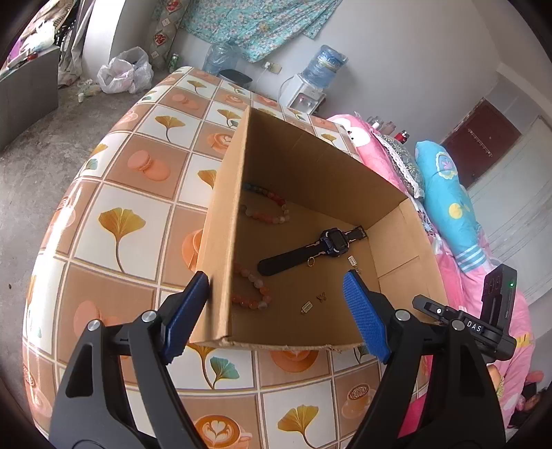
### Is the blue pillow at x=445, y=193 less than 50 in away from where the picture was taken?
yes

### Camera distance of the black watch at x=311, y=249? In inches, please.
11.1 in from the camera.

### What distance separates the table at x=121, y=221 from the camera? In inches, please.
It's 6.9 in away.

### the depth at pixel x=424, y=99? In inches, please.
The depth is 68.3 in.

